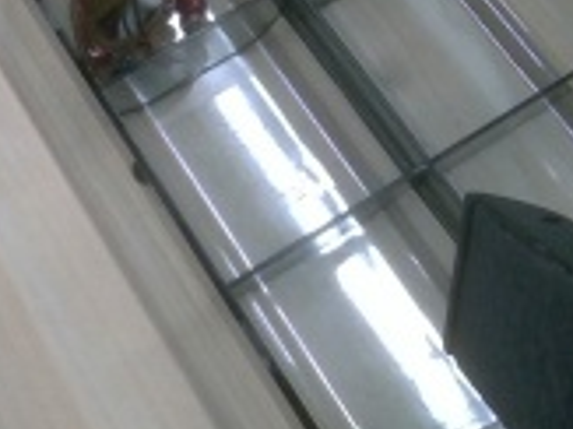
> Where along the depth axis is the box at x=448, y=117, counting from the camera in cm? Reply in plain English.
The estimated depth of the box at x=448, y=117 from the camera is 21.8 centimeters.
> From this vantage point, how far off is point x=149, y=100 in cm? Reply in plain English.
The depth of point x=149, y=100 is 20.8 centimeters.
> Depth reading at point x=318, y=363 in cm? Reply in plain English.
Point x=318, y=363 sits 19.9 centimeters from the camera.
